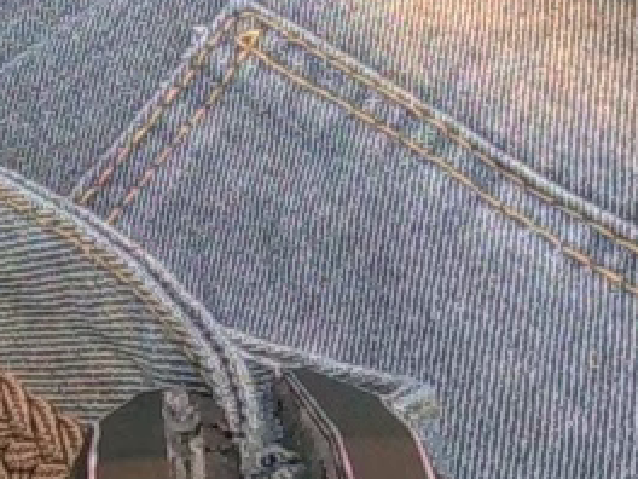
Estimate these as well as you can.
- nearer to lens (point <230, 260> / point <566, 3>): point <230, 260>
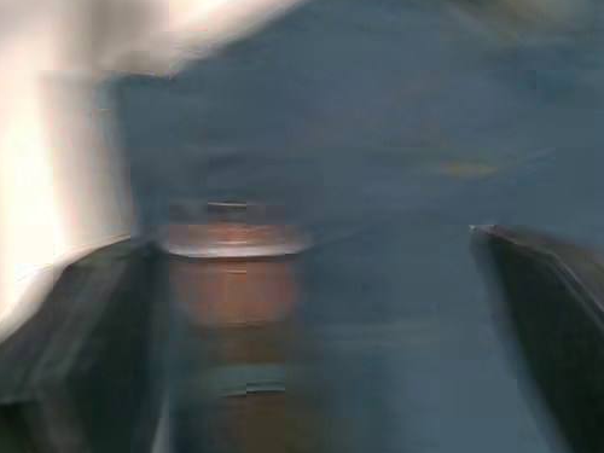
- nearer to lens (point <236, 42> / point <591, 295>): point <591, 295>
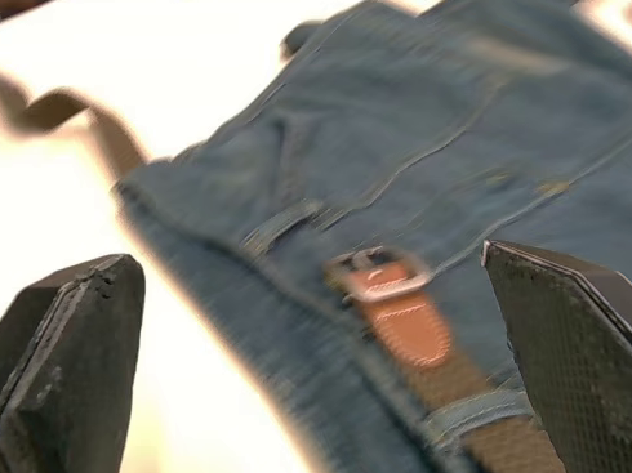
- nearer to lens (point <517, 334> / point <409, 26>): point <517, 334>
